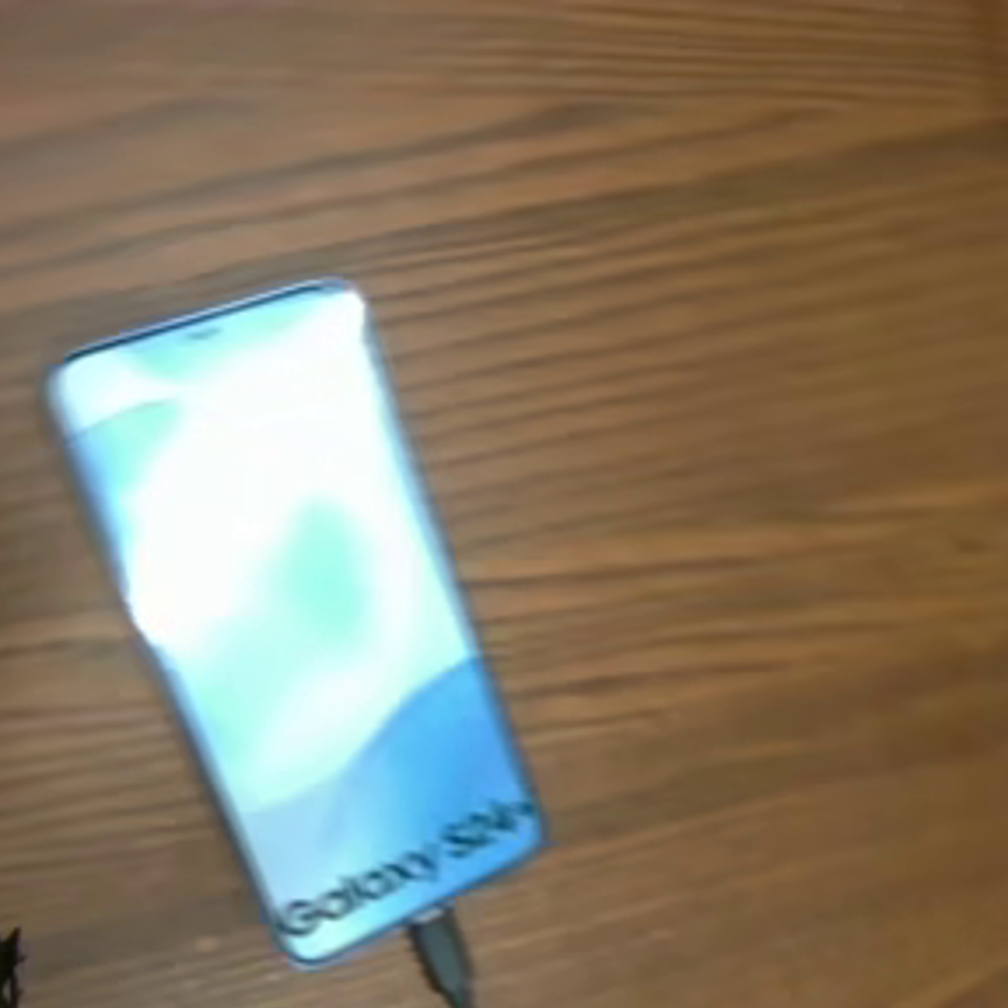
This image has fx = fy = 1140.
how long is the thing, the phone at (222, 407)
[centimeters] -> 15.6 cm
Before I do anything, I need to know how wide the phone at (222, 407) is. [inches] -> 2.9 in
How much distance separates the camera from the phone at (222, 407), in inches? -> 10.5 in
